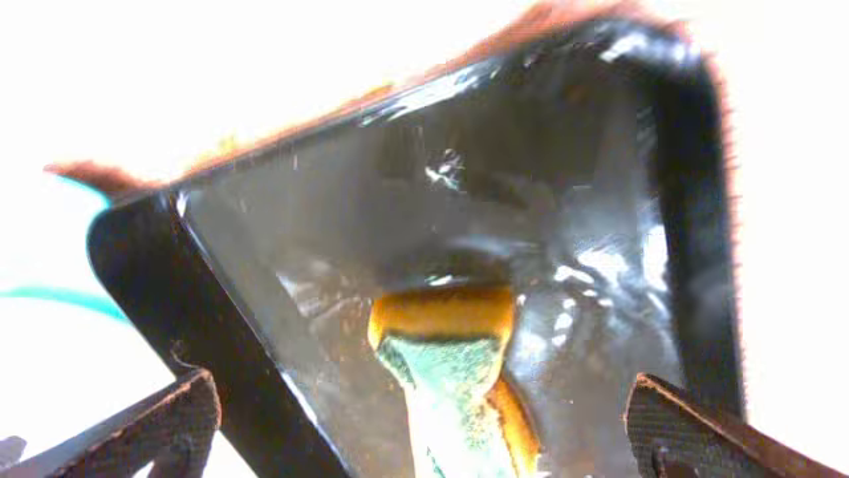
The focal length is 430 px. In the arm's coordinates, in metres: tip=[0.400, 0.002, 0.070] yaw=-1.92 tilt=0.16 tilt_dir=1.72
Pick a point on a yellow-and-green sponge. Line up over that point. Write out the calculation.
Yellow-and-green sponge: pixel (451, 347)
Where the gripper would land: (448, 238)
Gap right in the picture ≈ 0.004 m
Gap up in the picture ≈ -0.028 m
Picture right, in the arm's axes = (cos(yaw), sin(yaw)) = (cos(-1.92), sin(-1.92)) = (-0.342, -0.940)
Picture up, in the arm's axes = (-sin(yaw), cos(yaw)) = (0.940, -0.342)
Move = gap right * picture right + gap up * picture up = 0.004 * (-0.342, -0.940) + (-0.028) * (0.940, -0.342) = (-0.028, 0.006) m
Goal = tip + move = (0.400, 0.002) + (-0.028, 0.006) = (0.372, 0.008) m
Length of the move = sqrt((-0.028)^2 + 0.006^2) = 0.029 m
Lined up already (within 0.02 m)? 0.029 >= 0.02, so no
